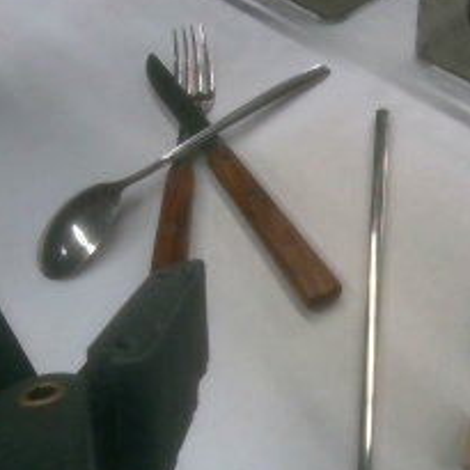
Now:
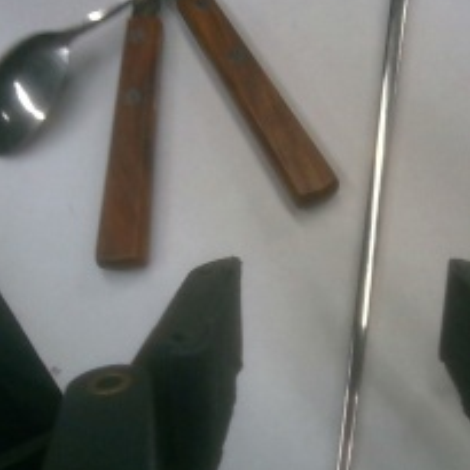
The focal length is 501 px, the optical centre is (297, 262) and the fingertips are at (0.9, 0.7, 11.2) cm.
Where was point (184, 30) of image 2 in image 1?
[212, 179]
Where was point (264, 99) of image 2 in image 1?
[277, 224]
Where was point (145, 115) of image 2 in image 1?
[180, 242]
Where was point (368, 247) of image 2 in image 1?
[369, 340]
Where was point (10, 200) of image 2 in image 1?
[61, 316]
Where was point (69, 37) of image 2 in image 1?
[121, 187]
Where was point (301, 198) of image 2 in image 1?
[310, 301]
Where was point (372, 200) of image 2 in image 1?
[370, 300]
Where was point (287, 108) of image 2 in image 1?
[296, 231]
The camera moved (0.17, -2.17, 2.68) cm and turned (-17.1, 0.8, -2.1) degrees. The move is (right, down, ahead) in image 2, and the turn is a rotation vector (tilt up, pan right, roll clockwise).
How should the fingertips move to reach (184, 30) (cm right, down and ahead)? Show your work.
Match in image 1: (212, 179)
Lens distortion: small
Without the rotation = (212, 179) rotated by (17.1, -0.8, 2.1) degrees = (202, 8)
Shift in y = 8 - 30 = -22 px
Pixels from centre = 8 - 262 = -254 px
Depth = (focal length · move down - pixels from centre · move ahead) / shift = (501 · (-2.17) - (-254) · 2.68) / (-22) = (-1087.17 - (-680.72)) / (-22) = -406.45 / (-22) = 18.5 cm
Right of the camera = (x - centre x) · depth / focal length = (184 - 297) · 18.5 / 501 = -4.2 cm
Down from the camera = (y - centre y) · depth / focal length = (30 - 262) · 18.5 / 501 = -8.6 cm
From the fingertips = (right, down, depth) - fingertips = (-4.2, -8.6, 18.5) - (0.9, 0.7, 11.2) = (-5.1, -9.3, 7.3) cm
Between the fingers? no
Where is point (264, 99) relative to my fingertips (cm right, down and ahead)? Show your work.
Match in image 1: (277, 224)
Lens distortion: small
Without the rotation = (277, 224) rotated by (17.1, -0.8, 2.1) degrees = (273, 64)
Shift in y = 64 - 99 = -35 px
Pixels from centre = 64 - 262 = -198 px
Depth = (focal length · move down - pixels from centre · move ahead) / shift = (501 · (-2.17) - (-198) · 2.68) / (-35) = (-1087.17 - (-530.64)) / (-35) = -556.53 / (-35) = 15.9 cm
Right of the camera = (x - centre x) · depth / focal length = (264 - 297) · 15.9 / 501 = -1.0 cm
Down from the camera = (y - centre y) · depth / focal length = (99 - 262) · 15.9 / 501 = -5.2 cm
From the fingertips = (right, down, depth) - fingertips = (-1.0, -5.2, 15.9) - (0.9, 0.7, 11.2) = (-1.9, -5.9, 4.7) cm
Between the fingers? no
